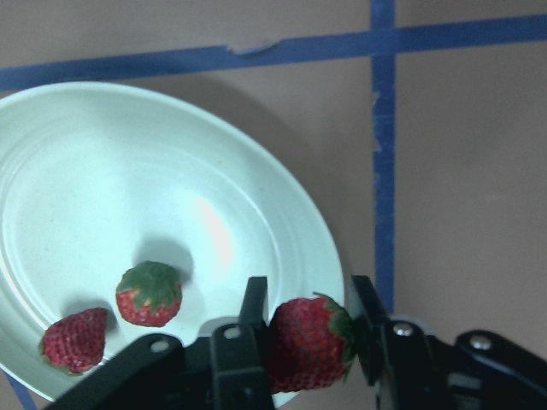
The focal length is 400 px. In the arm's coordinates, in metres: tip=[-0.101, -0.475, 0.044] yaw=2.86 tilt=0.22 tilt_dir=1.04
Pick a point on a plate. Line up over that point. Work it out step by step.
Plate: pixel (122, 175)
Going straight down, the gripper lands at: (309, 300)
Gap right in the image: about -0.092 m
Gap up in the image: about 0.034 m
Image right, in the arm's axes = (cos(yaw), sin(yaw)) = (cos(2.86), sin(2.86)) = (-0.961, 0.278)
Image up, in the arm's axes = (-sin(yaw), cos(yaw)) = (-0.278, -0.961)
Move = gap right * image right + gap up * image up = -0.092 * (-0.961, 0.278) + 0.034 * (-0.278, -0.961) = (0.079, -0.058) m
New position = tip + move = (-0.101, -0.475) + (0.079, -0.058) = (-0.022, -0.533) m
Distance to move = sqrt(0.079^2 + (-0.058)^2) = 0.098 m
Lined up to begin with (within 0.02 m)? 0.098 >= 0.02, so no
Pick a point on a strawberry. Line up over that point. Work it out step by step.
Strawberry: pixel (149, 296)
Going straight down, the gripper lands at: (309, 300)
Gap right in the image: about -0.079 m
Gap up in the image: about -0.022 m
Image right, in the arm's axes = (cos(yaw), sin(yaw)) = (cos(2.86), sin(2.86)) = (-0.961, 0.278)
Image up, in the arm's axes = (-sin(yaw), cos(yaw)) = (-0.278, -0.961)
Move = gap right * image right + gap up * image up = -0.079 * (-0.961, 0.278) + (-0.022) * (-0.278, -0.961) = (0.082, -0.001) m
New position = tip + move = (-0.101, -0.475) + (0.082, -0.001) = (-0.019, -0.476) m
Distance to move = sqrt(0.082^2 + (-0.001)^2) = 0.082 m
Lined up to begin with (within 0.02 m)? 0.082 >= 0.02, so no
